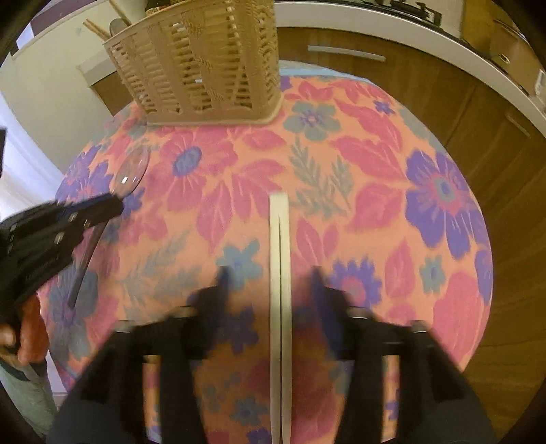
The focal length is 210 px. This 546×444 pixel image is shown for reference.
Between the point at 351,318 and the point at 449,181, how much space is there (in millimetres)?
184

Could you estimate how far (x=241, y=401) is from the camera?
10.2 cm

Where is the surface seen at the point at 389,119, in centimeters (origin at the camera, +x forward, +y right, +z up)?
(19.4, 13.7, 11.9)

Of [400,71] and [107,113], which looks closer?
[400,71]

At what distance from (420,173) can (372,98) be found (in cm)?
12.5

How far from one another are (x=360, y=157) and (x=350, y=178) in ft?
0.094

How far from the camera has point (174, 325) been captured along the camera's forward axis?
0.073 meters

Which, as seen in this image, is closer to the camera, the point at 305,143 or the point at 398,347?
the point at 398,347

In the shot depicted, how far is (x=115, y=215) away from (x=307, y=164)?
6.77 inches

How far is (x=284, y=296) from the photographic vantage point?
5.19 inches

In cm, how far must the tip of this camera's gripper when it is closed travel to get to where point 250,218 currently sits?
5.2

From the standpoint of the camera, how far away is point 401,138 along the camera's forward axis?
18.1 centimetres

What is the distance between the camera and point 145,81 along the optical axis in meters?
0.163

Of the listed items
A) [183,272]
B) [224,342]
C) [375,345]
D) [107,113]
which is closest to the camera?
[375,345]

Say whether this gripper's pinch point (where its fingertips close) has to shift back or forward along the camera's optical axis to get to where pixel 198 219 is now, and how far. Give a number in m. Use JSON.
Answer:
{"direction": "forward", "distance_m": 0.033}

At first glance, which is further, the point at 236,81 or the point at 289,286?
the point at 236,81

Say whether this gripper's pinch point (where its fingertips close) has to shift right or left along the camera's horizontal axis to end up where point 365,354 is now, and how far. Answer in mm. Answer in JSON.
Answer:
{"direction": "right", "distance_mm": 32}

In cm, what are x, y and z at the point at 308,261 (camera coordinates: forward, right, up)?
(14.0, 2.5, -2.7)

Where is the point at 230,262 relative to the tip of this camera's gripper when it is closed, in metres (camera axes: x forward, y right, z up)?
(0.016, -0.031, 0.008)

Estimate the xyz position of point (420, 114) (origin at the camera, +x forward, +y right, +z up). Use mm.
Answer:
(339, 337, 244)

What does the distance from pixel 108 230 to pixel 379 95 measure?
1.195 ft

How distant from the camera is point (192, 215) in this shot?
0.540 ft

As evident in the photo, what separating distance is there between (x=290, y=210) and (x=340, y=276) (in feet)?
0.200

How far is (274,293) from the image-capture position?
0.435 feet

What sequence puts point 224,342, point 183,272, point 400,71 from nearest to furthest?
point 224,342 < point 183,272 < point 400,71

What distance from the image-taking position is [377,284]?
12.7 centimetres

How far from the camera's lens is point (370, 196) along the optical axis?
15.6cm
